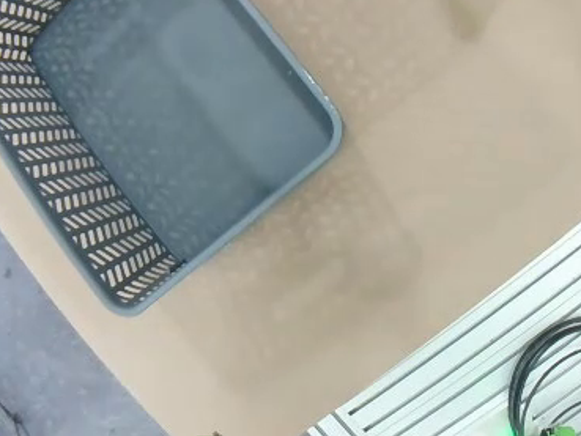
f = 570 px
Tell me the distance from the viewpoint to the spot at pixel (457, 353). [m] 0.637
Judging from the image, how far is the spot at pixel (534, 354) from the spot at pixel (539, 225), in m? 0.221
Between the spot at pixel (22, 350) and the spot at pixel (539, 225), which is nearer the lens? spot at pixel (539, 225)
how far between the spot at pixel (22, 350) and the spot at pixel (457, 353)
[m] 1.478
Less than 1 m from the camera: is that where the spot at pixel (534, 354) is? yep
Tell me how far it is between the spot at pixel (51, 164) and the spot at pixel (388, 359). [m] 0.349
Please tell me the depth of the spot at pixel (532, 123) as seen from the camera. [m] 0.450
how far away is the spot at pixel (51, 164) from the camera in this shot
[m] 0.460
